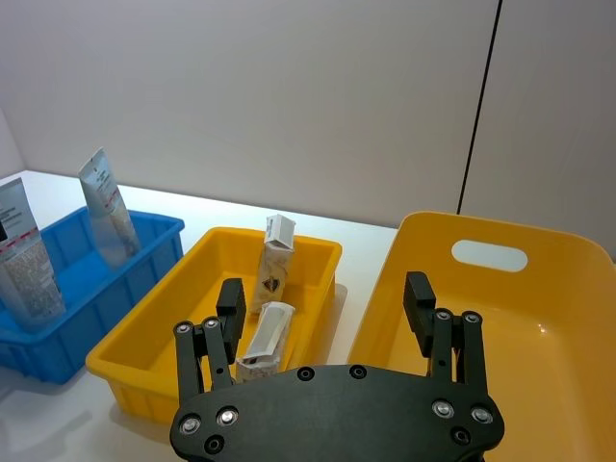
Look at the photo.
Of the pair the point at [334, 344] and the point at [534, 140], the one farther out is the point at [534, 140].
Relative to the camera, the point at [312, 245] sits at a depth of 475 mm.
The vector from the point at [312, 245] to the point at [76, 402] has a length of 294 mm.
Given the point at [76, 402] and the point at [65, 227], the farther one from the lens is the point at [65, 227].
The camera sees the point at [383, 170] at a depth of 609 mm.
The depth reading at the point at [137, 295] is 456 mm.
